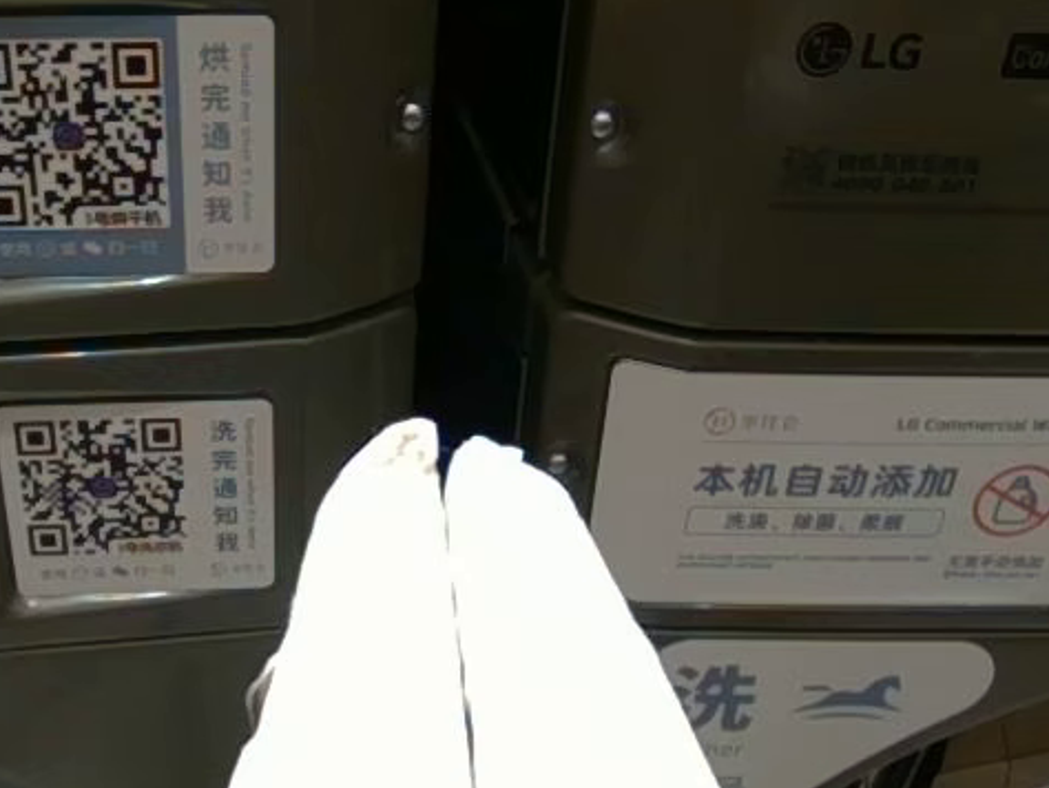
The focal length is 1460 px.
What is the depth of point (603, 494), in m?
0.568
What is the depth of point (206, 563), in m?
0.576
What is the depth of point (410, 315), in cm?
54.5
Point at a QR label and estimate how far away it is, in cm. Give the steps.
Location: (136, 479)
Opposite edges: (7, 505), (273, 494)
Size in pixels = sqrt((273 - 7)^2 + (505 - 494)^2) = 266 px
Real size ≈ 10.0 cm
Depth = focal length * real size / size in pixels = 1460 * 10.0 / 266 = 54.9 cm
